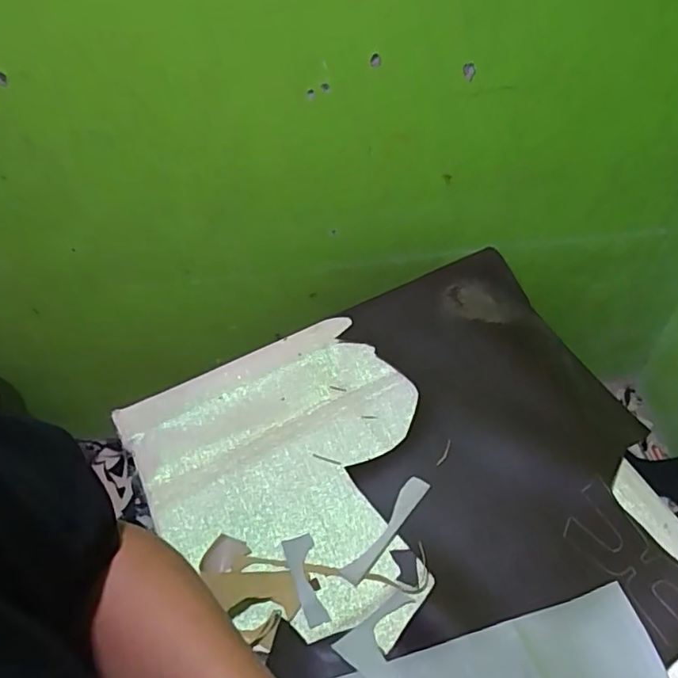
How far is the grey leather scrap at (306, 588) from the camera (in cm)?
69.4
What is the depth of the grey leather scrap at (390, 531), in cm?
72.7
